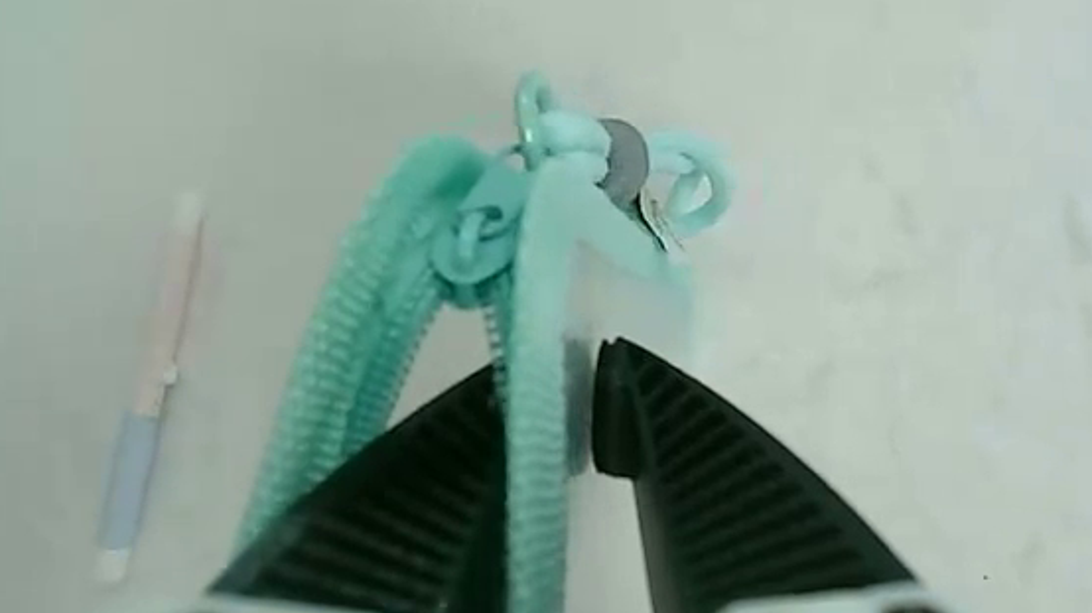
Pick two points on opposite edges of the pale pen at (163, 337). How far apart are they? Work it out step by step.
Physical size ≈ 13.8 cm
Endpoints: (104, 579), (199, 196)
Apparent size = √((199 - 104)² + (579 - 196)²) = 395 px
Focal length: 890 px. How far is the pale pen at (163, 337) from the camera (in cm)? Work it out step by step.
Depth = focal length × physical size / apparent size = 890 × 13.8 / 395 = 31.1 cm
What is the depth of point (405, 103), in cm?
30.3
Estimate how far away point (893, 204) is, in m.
0.273
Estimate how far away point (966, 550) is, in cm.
26.3
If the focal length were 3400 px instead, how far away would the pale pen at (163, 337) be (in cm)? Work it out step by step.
Depth = focal length × physical size / apparent size = 3400 × 13.8 / 395 = 118.8 cm
